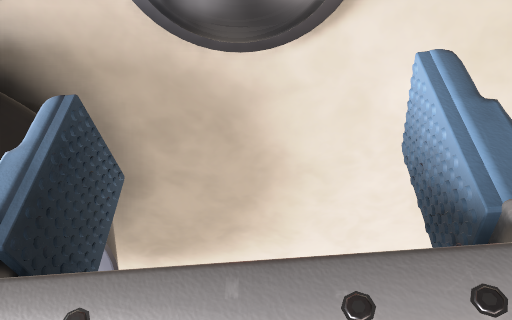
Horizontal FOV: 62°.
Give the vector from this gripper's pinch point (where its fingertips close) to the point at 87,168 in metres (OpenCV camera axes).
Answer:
(-0.047, 0.014, -0.008)

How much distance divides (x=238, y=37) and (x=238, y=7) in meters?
0.020

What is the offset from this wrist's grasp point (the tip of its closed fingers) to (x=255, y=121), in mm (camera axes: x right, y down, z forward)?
(2, -18, 196)

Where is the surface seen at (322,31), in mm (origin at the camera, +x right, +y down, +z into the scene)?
(42, -82, 270)

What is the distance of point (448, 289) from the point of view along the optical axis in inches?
2.38

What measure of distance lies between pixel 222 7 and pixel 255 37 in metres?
0.028

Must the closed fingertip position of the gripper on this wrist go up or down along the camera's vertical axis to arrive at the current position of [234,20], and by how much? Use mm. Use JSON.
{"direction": "up", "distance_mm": 68}

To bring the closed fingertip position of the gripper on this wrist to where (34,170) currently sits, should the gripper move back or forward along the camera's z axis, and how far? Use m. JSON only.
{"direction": "back", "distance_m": 0.029}

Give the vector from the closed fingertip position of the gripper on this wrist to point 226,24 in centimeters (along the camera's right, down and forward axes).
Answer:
(-1.5, -6.6, 11.2)

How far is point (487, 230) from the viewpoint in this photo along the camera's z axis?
0.265 ft

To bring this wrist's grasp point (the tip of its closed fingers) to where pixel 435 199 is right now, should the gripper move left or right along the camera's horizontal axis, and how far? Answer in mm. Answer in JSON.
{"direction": "right", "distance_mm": 46}

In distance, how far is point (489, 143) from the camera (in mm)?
85

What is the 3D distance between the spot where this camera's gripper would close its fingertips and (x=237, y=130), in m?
0.204

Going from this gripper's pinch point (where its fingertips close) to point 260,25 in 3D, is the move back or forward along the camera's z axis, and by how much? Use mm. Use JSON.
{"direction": "forward", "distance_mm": 112}

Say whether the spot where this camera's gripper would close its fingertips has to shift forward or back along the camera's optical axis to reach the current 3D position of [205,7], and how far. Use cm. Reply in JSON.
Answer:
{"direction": "forward", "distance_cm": 10.4}

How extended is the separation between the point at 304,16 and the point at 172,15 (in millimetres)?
75

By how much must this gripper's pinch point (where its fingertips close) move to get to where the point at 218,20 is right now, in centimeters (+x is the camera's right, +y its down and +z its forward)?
(-1.9, -6.8, 11.0)

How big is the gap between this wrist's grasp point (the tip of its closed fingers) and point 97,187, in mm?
50

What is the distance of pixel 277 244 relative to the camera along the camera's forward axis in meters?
0.455

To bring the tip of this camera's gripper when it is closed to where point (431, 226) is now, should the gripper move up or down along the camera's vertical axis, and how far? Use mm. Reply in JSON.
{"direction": "down", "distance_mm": 29}
